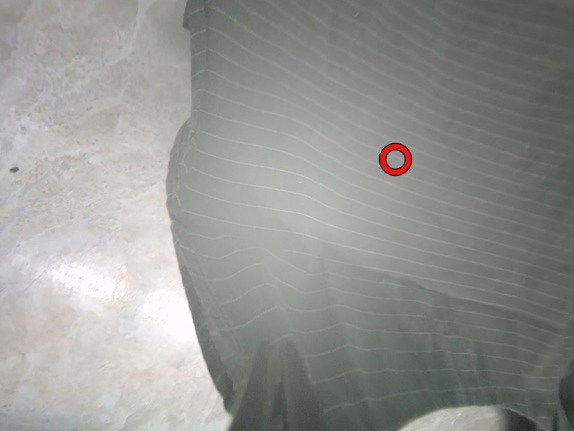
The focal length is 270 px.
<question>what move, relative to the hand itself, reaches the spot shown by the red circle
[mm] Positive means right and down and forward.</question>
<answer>(+108, -10, +162)</answer>
